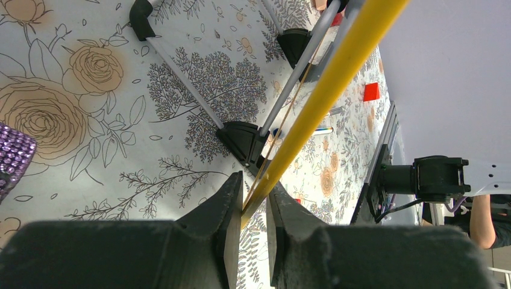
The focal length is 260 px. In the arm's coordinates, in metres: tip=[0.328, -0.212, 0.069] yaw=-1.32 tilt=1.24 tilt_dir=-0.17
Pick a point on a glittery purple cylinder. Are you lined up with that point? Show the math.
Glittery purple cylinder: pixel (15, 141)
Where the gripper would land if it went straight down: (188, 181)
Offset right in the image ≈ -0.100 m
Offset up in the image ≈ 0.011 m
Image right, in the arm's axes = (cos(yaw), sin(yaw)) = (cos(-1.32), sin(-1.32)) = (0.248, -0.969)
Image up, in the arm's axes = (-sin(yaw), cos(yaw)) = (0.969, 0.248)
Move = offset right × image right + offset up × image up = -0.100 × (0.248, -0.969) + 0.011 × (0.969, 0.248) = (-0.014, 0.100) m
New position = tip + move = (0.328, -0.212) + (-0.014, 0.100) = (0.314, -0.112) m
Distance to move = √((-0.014)² + 0.100²) = 0.101 m
Lined up (within 0.02 m)? 0.101 ≥ 0.02, so no
